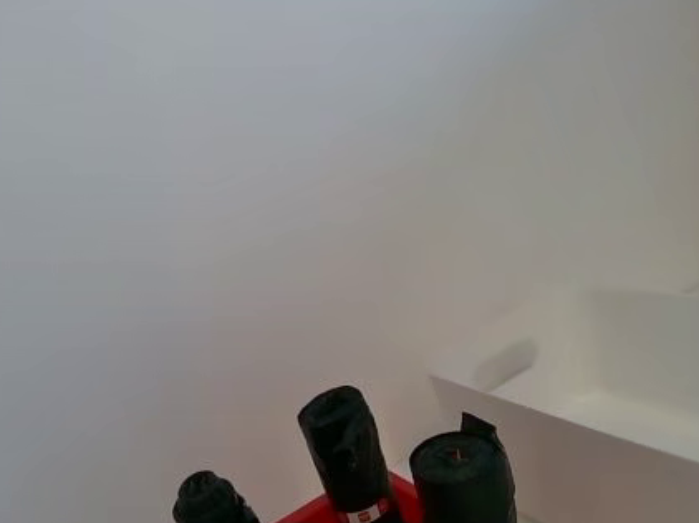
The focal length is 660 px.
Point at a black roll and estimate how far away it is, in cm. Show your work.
Pixel: (337, 422)
Edges: (335, 510), (391, 489)
Apparent size = sqrt((391 - 335)**2 + (510 - 489)**2) = 60 px
True size ~ 3.8 cm
Distance = focal length * true size / apparent size = 660 * 3.8 / 60 = 41.8 cm
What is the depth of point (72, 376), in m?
0.471
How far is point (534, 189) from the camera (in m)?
0.658
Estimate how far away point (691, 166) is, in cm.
76.9
